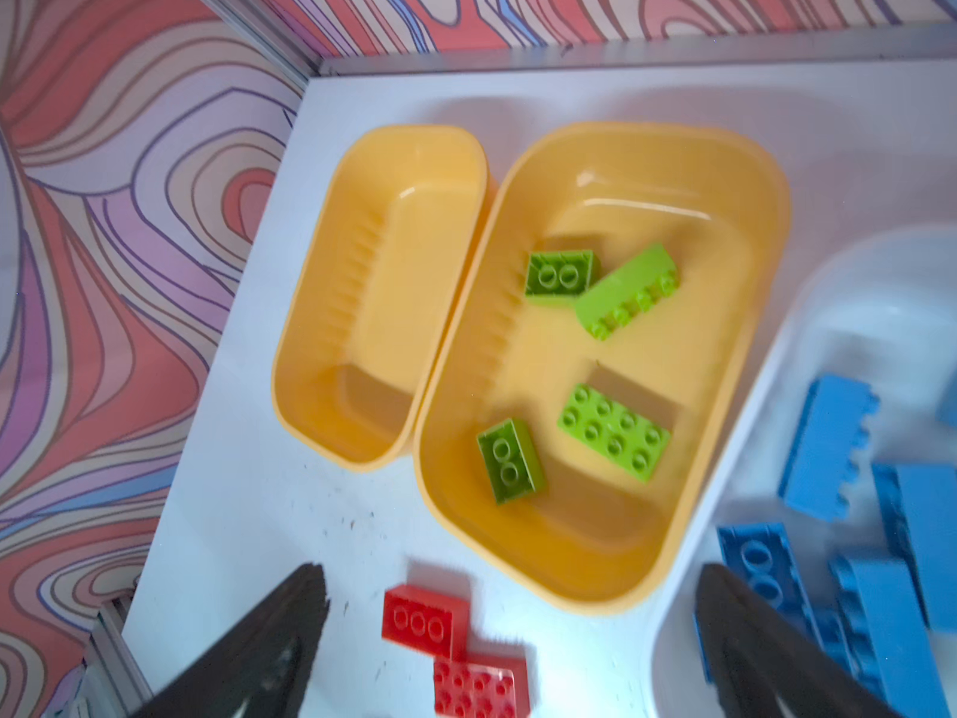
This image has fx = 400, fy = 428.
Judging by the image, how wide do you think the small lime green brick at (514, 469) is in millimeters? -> 37 mm
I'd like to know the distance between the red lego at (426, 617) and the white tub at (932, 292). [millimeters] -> 345 mm
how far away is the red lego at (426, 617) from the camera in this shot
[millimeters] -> 292 mm
